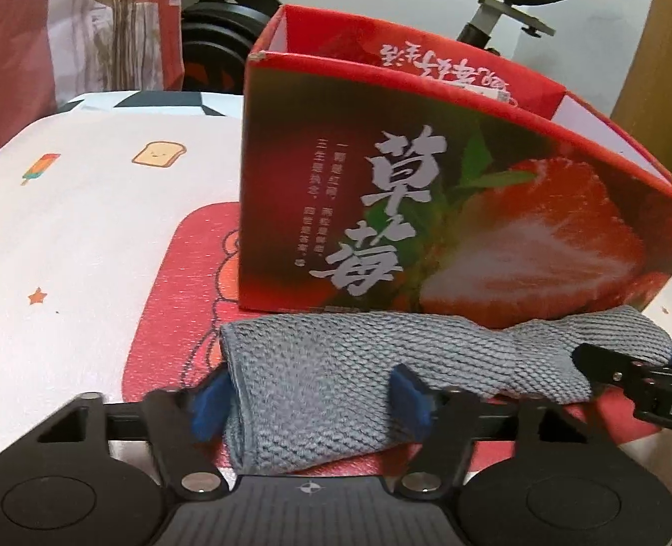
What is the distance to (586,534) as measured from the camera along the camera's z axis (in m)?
0.037

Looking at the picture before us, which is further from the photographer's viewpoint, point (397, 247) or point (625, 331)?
point (625, 331)

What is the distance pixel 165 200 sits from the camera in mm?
240

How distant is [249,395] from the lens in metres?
0.131

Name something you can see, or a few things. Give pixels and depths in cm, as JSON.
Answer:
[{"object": "red mat", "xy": [179, 306], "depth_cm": 18.3}, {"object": "red strawberry box", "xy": [444, 206], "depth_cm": 14.7}, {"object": "white cover", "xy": [43, 246], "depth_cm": 18.7}, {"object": "rolled grey knitted cloth", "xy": [369, 371], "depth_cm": 15.3}]

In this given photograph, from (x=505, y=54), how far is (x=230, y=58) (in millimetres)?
835

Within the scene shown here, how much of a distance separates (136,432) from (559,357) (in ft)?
0.652

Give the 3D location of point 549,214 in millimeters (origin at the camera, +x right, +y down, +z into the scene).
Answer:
(99, -27, 151)

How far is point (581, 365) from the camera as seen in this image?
17.2cm

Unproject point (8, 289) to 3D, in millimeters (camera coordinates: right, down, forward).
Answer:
(-192, 9, 158)

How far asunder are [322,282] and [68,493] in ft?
0.466

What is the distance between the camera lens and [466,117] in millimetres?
119

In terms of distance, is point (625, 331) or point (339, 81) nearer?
point (339, 81)

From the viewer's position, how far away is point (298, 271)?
0.170m

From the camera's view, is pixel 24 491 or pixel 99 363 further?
pixel 99 363

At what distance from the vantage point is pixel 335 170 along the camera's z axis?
13.3 cm

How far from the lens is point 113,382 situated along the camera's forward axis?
5.70 inches

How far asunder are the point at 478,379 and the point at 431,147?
105 millimetres
